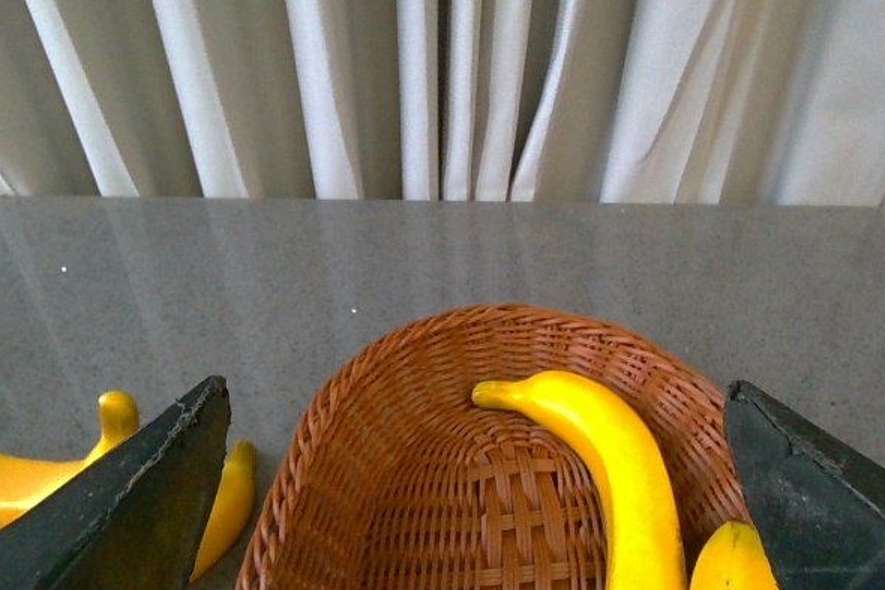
Does the end effector need a leftward or rightward shift to align with the banana at [569, 404]?

right

Robot, how far forward along the tool axis is the banana at [569, 404] from your fingertips (cm)? Roughly is fine. Digits only.

18

